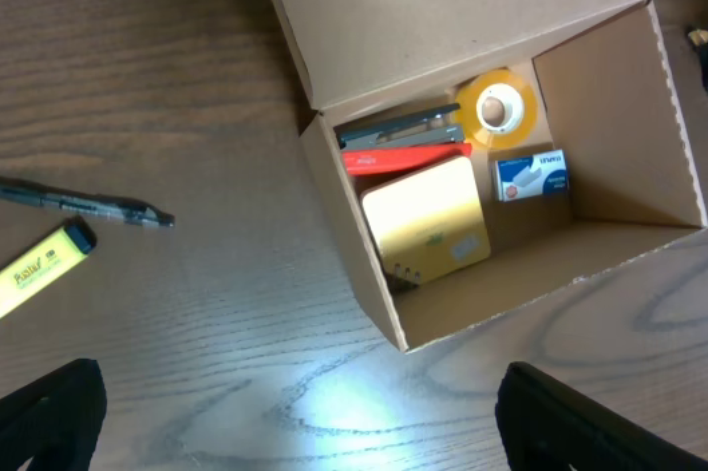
- to line up with the tape roll, should the gripper go left or right?
- right
- If the highlighter at pixel 63,249 had to go to where the tape roll at pixel 498,114 is, what would the move be in the camera's left/right, up/down and forward/back directions? Answer in cm.
- right by 30.4 cm, up by 9.8 cm, forward by 2.4 cm
- How should the pen at pixel 135,212 be displaced, using the camera's left/right, up/down and forward/back directions, so that it sits where the tape roll at pixel 498,114 is? Answer in cm.
- right by 25.9 cm, up by 7.2 cm, forward by 1.5 cm
